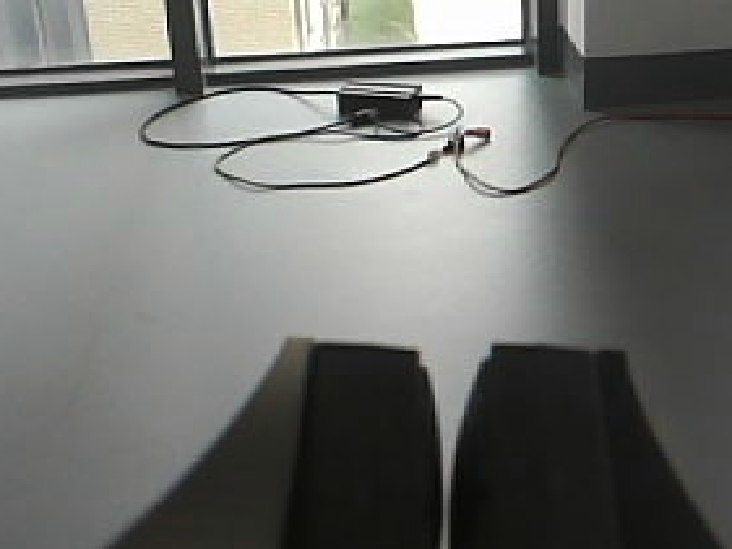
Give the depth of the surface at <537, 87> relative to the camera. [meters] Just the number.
2.783
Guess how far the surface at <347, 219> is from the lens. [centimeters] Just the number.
224.7
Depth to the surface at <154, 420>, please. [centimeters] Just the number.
175.2
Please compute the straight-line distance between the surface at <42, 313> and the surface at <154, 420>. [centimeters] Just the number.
38.5
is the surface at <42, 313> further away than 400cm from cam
no
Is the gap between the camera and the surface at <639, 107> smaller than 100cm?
no
